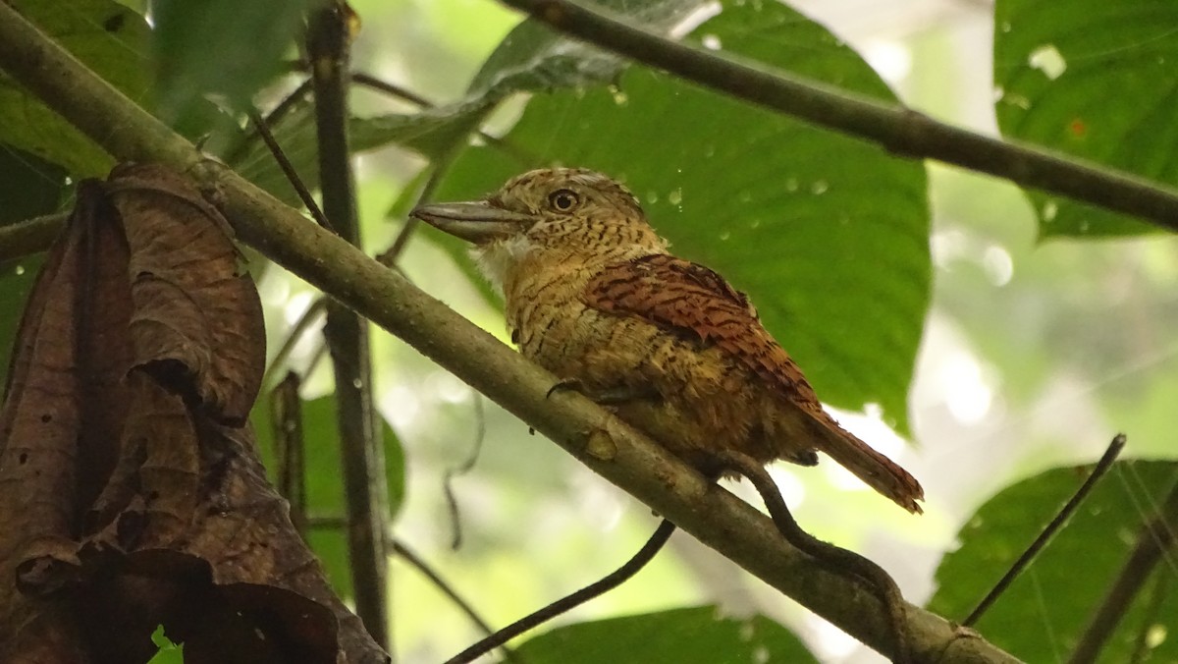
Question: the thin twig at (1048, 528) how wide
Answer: roughly 0.3cm

